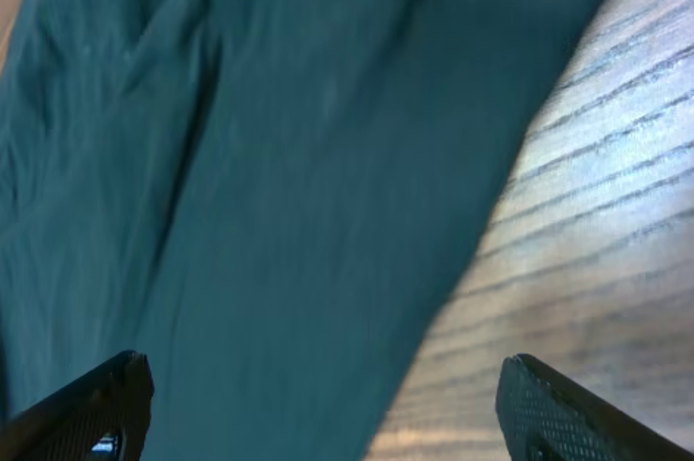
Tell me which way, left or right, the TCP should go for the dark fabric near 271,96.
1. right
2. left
2

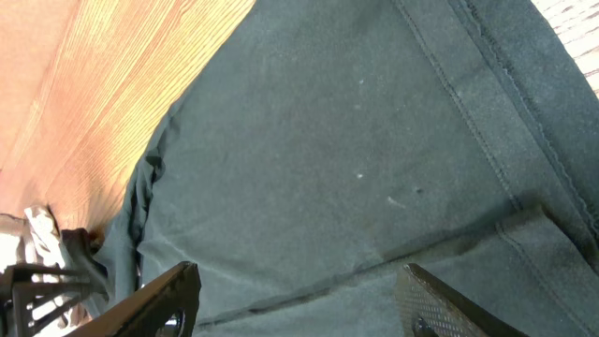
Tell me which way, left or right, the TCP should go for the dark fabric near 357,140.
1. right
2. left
1

